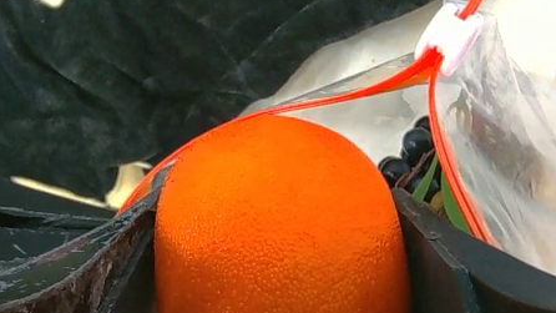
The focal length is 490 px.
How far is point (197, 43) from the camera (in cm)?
35.1
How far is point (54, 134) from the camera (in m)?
0.378
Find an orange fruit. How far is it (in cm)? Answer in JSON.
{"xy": [282, 269], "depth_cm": 10.0}
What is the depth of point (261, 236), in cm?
10.2
